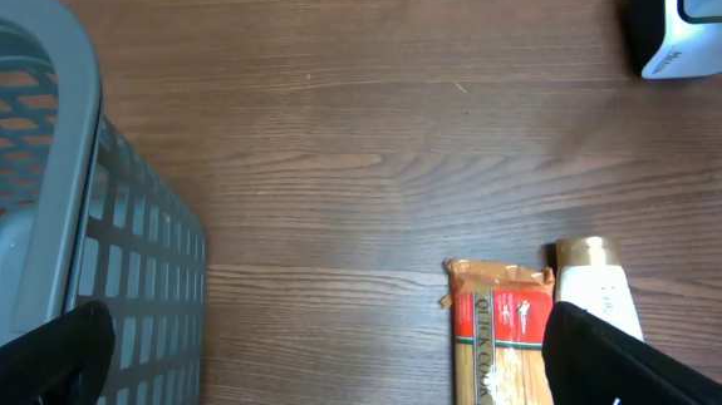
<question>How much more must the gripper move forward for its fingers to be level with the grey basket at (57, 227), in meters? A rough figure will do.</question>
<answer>0.06 meters</answer>
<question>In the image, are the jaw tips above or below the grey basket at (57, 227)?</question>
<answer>below</answer>
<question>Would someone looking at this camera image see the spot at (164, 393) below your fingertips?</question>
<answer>yes</answer>
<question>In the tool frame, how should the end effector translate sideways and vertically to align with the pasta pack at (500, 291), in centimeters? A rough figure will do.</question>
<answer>right by 16 centimeters, then down by 17 centimeters</answer>
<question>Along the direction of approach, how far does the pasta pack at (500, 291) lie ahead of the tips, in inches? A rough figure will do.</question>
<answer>8 inches</answer>
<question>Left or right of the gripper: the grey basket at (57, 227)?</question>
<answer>left</answer>
